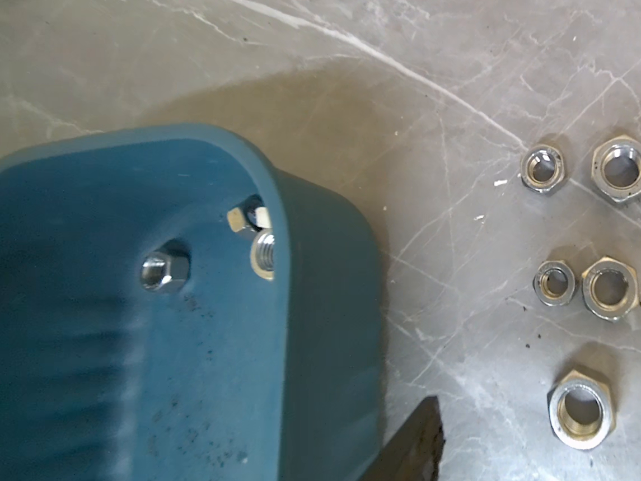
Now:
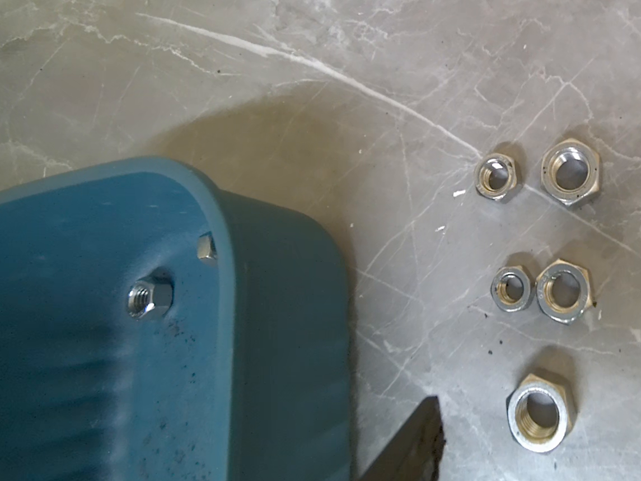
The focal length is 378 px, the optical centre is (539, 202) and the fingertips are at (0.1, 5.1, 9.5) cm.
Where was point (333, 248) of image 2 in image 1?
[368, 231]
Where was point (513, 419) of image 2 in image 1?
[555, 414]
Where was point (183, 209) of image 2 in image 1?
[213, 180]
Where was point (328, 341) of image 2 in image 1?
[363, 326]
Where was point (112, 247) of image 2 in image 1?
[130, 215]
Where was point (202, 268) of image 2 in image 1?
[225, 242]
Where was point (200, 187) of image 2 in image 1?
[252, 159]
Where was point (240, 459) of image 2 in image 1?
[289, 443]
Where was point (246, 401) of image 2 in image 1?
[296, 384]
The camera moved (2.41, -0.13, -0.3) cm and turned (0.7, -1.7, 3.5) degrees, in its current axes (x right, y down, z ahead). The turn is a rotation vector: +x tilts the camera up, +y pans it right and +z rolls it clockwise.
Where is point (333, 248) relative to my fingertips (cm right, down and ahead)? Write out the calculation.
Same point in image 1: (368, 231)
Lens distortion: small
Without the rotation = (368, 231) rotated by (-0.7, 1.7, -3.5) degrees = (383, 245)
Parallax in x = 383 - 333 = 50 px
Pixels from centre = 383 - 539 = -156 px
Depth = (focal length × move right - pixels from centre × move ahead) / parallax = (378 × 2.41 - (-156) × (-0.3)) / 50 = (910.98 - 46.8) / 50 = 864.18 / 50 = 17.3 cm
Right of the camera = (x - centre x) × depth / focal length = (333 - 539) × 17.3 / 378 = -9.4 cm
Down from the camera = (y - centre y) × depth / focal length = (248 - 202) × 17.3 / 378 = 2.1 cm
Offset = (right, down, depth) - fingertips = (-9.4, 2.1, 17.3) - (0.1, 5.1, 9.5) = (-9.5, -3.0, 7.8) cm
Would closing now pinch that exact spot? no
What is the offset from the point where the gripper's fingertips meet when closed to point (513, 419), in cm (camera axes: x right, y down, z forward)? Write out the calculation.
Same point in image 1: (555, 414)
Lens distortion: small
Without the rotation = (555, 414) rotated by (-0.7, 1.7, -3.5) degrees = (580, 419)
Parallax in x = 580 - 513 = 67 px
Pixels from centre = 580 - 539 = 41 px
Depth = (focal length × move right - pixels from centre × move ahead) / parallax = (378 × 2.41 - 41 × (-0.3)) / 67 = (910.98 - (-12.3)) / 67 = 923.28 / 67 = 13.8 cm
Right of the camera ≈ -0.9 cm
Down from the camera ≈ 7.4 cm
Offset = (right, down, depth) - fingertips = (-0.9, 7.4, 13.8) - (0.1, 5.1, 9.5) = (-1.0, 2.3, 4.3) cm
Would closing now pinch that exact spot? no
